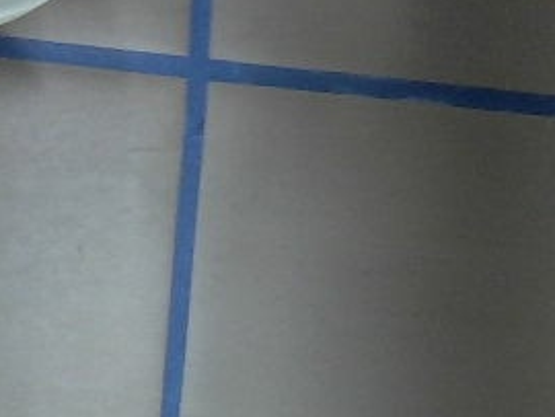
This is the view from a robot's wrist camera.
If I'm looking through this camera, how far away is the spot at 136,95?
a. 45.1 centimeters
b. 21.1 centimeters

a. 45.1 centimeters

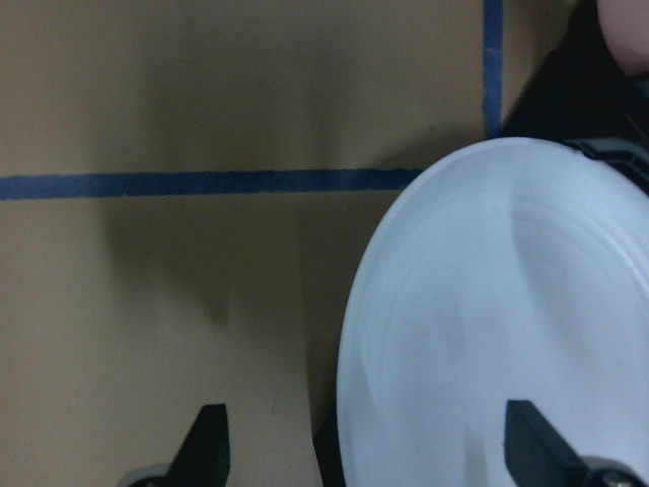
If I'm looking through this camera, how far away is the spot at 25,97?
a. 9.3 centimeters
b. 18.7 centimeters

b. 18.7 centimeters

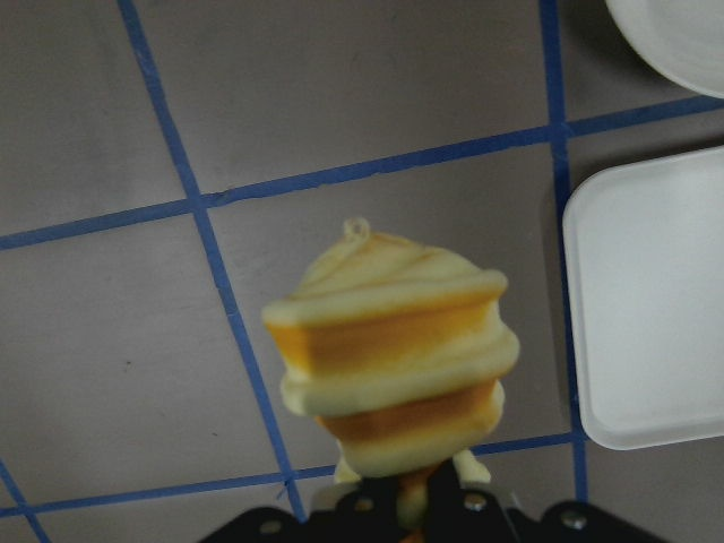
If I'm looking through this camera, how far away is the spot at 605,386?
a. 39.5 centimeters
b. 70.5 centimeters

a. 39.5 centimeters

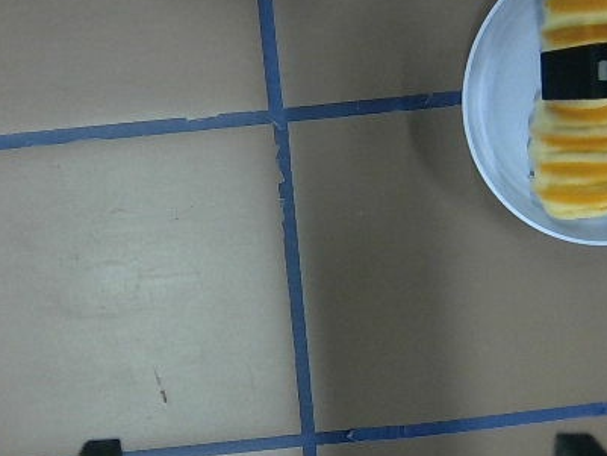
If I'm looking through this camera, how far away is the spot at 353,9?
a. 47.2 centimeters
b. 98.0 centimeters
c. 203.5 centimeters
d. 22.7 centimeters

a. 47.2 centimeters

